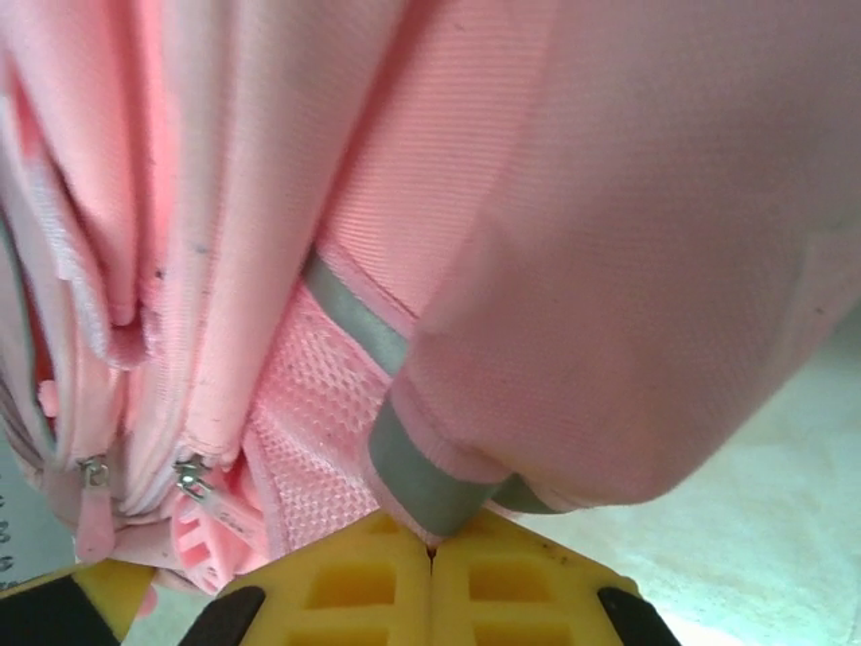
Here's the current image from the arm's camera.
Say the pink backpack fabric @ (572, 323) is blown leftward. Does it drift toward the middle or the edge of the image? the middle
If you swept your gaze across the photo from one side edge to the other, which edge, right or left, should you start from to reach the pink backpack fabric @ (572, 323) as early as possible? right
